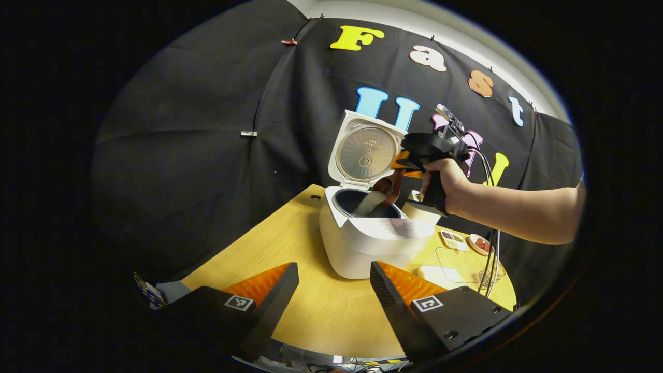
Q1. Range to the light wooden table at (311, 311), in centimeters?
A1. About 23.8 centimeters.

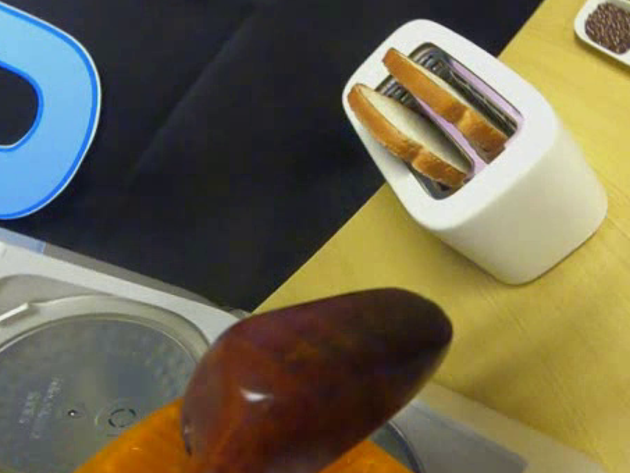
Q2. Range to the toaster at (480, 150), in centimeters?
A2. About 28.6 centimeters.

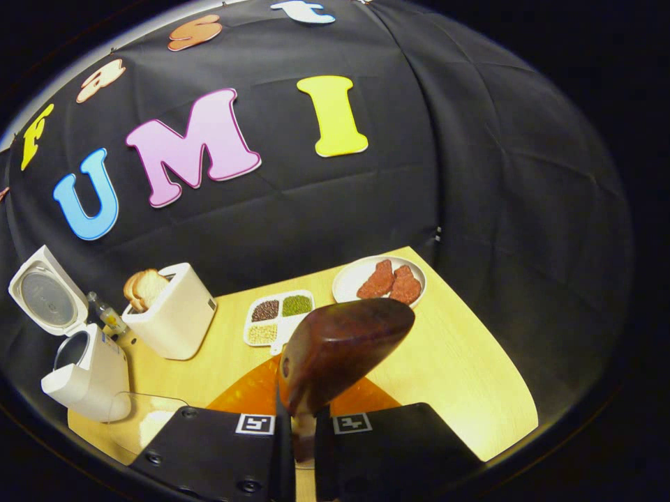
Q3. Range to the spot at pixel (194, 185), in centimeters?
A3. About 51.4 centimeters.

